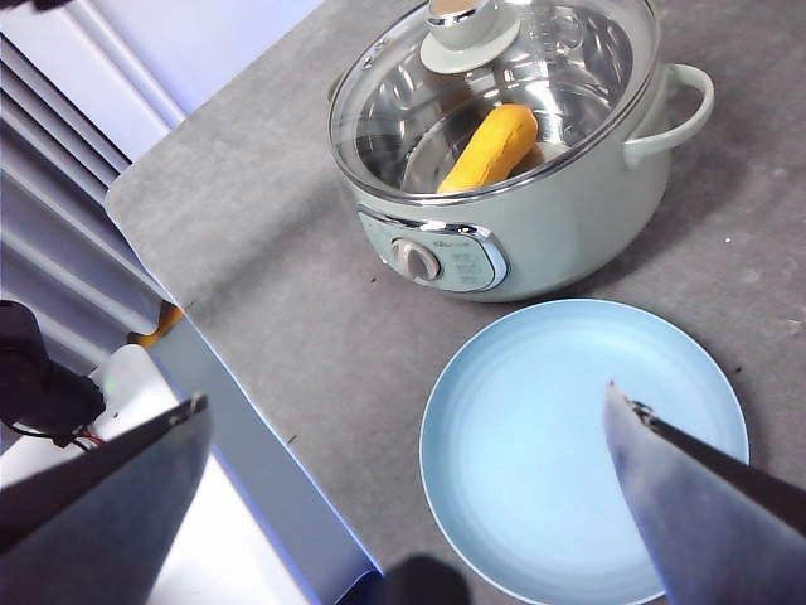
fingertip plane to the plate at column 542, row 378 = 24.7 centimeters
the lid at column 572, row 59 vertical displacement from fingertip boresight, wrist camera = up 8.7 centimeters
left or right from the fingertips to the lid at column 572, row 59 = right
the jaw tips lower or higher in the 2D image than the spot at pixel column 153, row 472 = higher
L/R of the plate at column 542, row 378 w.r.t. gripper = right
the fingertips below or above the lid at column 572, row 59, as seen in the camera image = below
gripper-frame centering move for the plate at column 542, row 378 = right 9.4 centimeters, down 12.9 centimeters
